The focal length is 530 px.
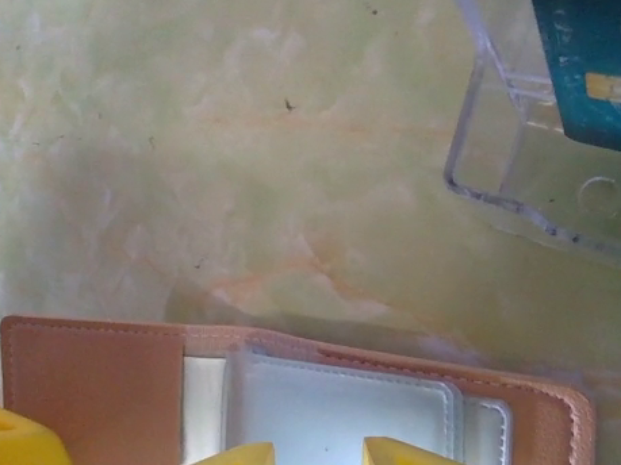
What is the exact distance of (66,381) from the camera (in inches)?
5.93

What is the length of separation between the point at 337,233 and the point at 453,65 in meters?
0.046

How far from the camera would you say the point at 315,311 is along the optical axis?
13.3 cm

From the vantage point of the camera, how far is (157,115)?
16.4 cm

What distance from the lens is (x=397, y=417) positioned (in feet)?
0.371

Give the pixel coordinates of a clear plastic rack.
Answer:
(521, 189)

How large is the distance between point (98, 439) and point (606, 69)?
0.473 feet

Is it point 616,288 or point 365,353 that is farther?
point 365,353

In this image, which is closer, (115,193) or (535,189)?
(535,189)

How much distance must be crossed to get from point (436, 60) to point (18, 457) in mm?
139

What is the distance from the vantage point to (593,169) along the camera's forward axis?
98 millimetres

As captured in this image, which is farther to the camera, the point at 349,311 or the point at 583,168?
the point at 349,311

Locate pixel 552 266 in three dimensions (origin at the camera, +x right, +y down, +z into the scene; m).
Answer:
(0.047, 0.007, 0.102)

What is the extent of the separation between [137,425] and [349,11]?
12.0 centimetres

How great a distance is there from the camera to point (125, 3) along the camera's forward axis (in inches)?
6.80

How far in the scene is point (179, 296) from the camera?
160 mm

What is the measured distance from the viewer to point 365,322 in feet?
0.410

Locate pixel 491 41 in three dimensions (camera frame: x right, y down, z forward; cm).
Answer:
(3.7, -3.9, 10.9)
